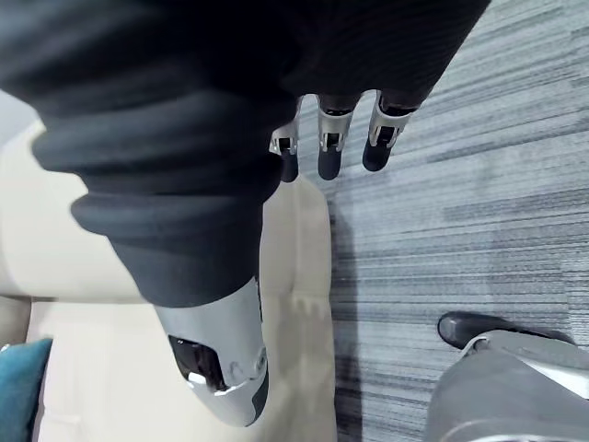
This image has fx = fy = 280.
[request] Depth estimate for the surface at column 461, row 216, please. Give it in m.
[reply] I'd say 0.535 metres.
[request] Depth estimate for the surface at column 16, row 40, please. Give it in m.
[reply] I'd say 0.038 metres.
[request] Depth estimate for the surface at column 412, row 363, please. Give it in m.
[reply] I'd say 0.532 metres.
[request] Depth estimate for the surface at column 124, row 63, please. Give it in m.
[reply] I'd say 0.040 metres.
